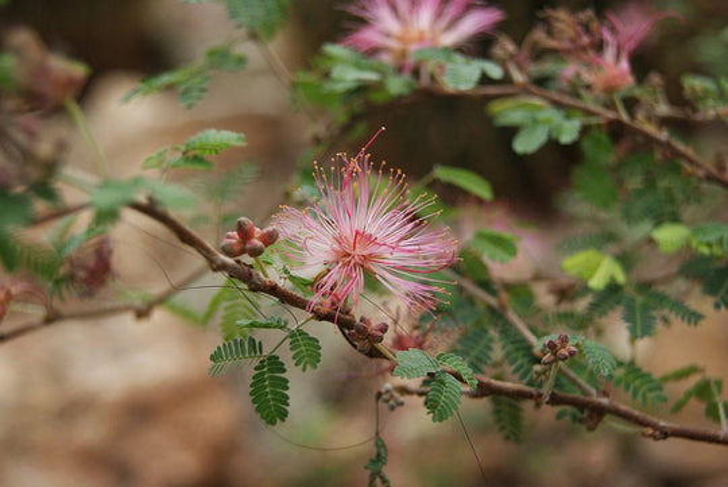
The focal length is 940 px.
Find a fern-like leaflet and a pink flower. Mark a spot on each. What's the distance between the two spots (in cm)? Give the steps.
Fern-like leaflet: at (270, 390), depth ~ 22.5 cm
Pink flower: at (367, 235), depth ~ 23.3 cm
Gap in the image plane ~ 4.4 cm
Depth gap = 23.3 - 22.5 = 0.8 cm
Total distance = sqrt(gap in the image plane**2 + depth gap**2) = sqrt(4.4**2 + 0.8**2) = 4.5 cm
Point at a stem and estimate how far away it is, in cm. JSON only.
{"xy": [86, 134], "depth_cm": 23.8}
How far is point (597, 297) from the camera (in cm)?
29.7
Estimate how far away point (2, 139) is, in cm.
19.4
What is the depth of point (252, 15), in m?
0.316
